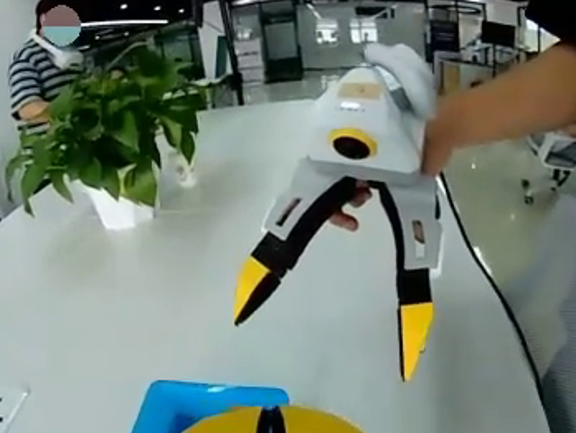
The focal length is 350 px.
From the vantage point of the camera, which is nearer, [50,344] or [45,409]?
[45,409]

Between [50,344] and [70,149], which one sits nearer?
[50,344]

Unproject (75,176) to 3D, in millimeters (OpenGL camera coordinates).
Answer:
(-340, 72, -485)

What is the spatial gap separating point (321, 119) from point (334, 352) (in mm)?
248

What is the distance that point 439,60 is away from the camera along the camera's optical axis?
4858 millimetres

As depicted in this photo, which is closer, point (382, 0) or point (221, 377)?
point (221, 377)

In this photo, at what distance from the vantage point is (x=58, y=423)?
0.261 m

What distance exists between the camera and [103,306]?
43.7cm

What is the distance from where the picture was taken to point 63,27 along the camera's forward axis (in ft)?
3.582

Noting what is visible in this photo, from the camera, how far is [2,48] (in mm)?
2002

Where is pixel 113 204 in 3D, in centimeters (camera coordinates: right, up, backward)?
(-33.6, 2.9, -61.3)

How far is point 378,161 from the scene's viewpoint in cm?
20.5

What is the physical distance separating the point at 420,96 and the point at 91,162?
49.4 centimetres

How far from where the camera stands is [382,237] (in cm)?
52.8

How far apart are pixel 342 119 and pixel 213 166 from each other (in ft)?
2.484

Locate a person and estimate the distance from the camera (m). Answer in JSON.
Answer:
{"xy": [48, 68], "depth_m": 1.074}

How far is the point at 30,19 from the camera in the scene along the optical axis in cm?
224.9

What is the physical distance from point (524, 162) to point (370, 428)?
3629 mm
